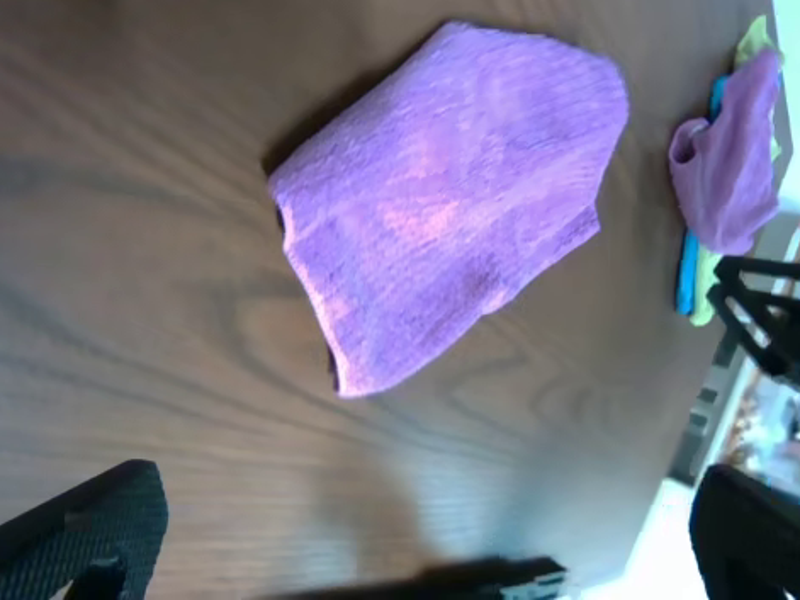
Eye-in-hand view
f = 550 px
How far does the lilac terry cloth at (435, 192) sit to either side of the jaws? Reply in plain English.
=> Relative to the jaws, the side-to-side position of the lilac terry cloth at (435, 192) is 0.008m to the right.
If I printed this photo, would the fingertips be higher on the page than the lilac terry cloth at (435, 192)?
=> No.
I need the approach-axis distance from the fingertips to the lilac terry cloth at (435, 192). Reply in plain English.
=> In the pointing direction, the distance still to close between the jaws and the lilac terry cloth at (435, 192) is 0.231m.
